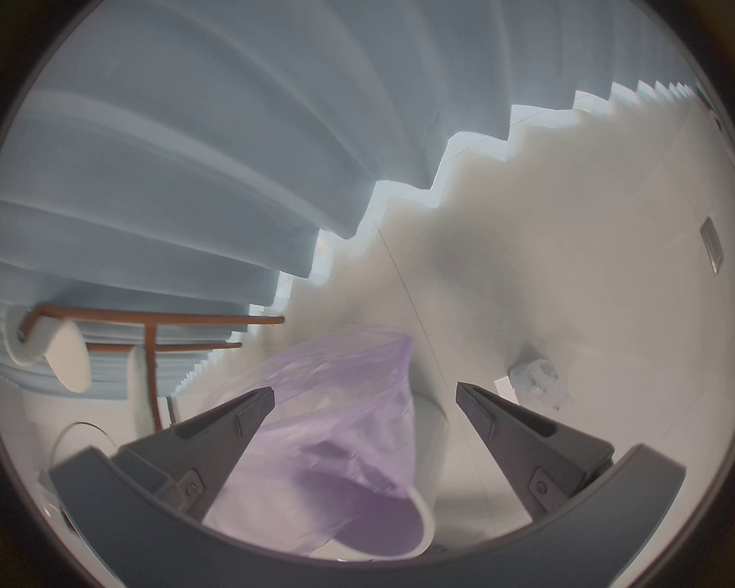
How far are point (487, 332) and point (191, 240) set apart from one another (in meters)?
0.561

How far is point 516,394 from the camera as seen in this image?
277 mm

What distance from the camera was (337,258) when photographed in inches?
20.95

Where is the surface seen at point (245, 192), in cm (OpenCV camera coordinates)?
(-24.3, -20.4, 33.0)

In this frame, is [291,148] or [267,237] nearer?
[291,148]

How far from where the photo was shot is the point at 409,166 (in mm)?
332

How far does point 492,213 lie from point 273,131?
0.412m

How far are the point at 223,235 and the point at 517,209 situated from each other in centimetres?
57.4

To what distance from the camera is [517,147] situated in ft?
1.017

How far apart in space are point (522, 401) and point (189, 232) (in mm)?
652

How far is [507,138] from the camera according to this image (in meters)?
0.293

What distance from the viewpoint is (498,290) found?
1.065 ft

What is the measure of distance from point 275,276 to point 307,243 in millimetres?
190

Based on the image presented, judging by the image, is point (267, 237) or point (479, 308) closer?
point (479, 308)

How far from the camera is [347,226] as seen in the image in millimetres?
422

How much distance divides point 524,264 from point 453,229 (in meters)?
0.155

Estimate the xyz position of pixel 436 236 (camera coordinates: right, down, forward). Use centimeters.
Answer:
(14.7, -12.3, 39.8)

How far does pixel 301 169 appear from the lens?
284mm

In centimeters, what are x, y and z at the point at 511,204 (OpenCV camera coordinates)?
(28.7, -17.8, 31.9)

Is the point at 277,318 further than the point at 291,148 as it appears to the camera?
Yes

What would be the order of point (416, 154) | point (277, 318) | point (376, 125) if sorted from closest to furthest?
point (376, 125), point (416, 154), point (277, 318)

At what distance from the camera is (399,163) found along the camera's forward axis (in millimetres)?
335

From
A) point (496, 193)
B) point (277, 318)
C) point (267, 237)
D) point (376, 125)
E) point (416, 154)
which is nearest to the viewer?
point (376, 125)
